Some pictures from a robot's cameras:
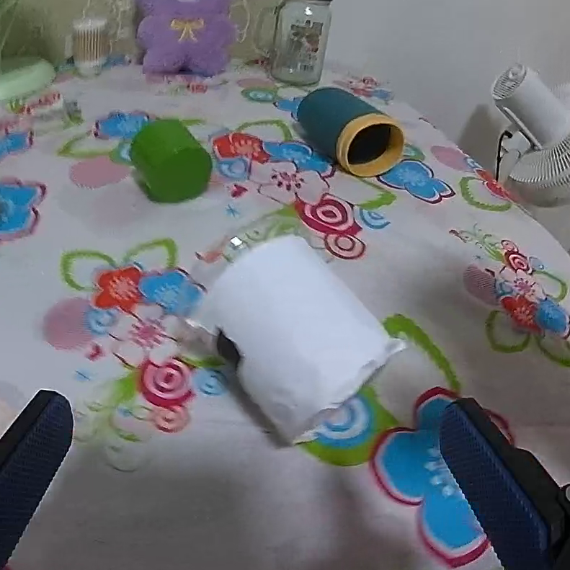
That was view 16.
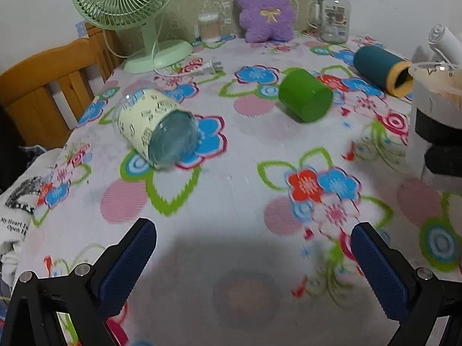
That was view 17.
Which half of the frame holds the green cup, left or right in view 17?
right

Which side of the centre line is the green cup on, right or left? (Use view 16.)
left

